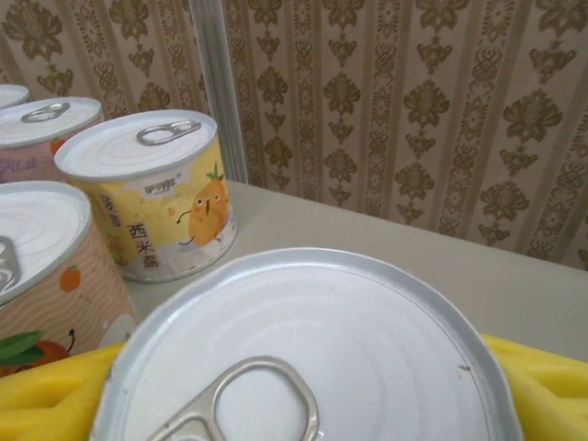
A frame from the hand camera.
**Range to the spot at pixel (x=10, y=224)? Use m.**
0.119 m.

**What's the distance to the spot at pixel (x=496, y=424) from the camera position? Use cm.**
6.3 cm.

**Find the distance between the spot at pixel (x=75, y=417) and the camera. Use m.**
0.061 m.

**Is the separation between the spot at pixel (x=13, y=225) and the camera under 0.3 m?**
Yes.

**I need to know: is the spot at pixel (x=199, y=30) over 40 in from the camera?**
No.

